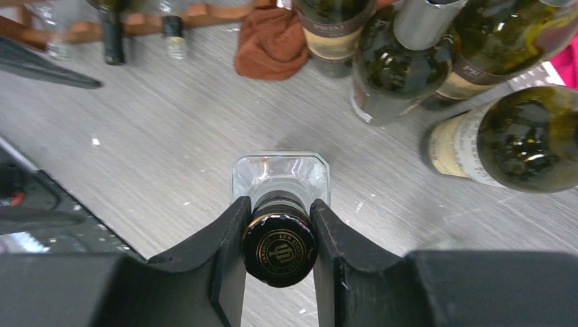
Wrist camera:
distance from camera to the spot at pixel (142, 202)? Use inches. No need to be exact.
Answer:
18 inches
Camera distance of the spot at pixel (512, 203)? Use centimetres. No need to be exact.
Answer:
37 centimetres
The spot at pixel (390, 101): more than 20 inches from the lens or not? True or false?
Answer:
false
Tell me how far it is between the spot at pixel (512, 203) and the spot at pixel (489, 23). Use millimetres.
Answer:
271 millimetres
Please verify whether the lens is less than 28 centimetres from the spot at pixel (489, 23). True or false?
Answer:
true
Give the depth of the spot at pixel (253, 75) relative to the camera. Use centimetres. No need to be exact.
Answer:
41 centimetres
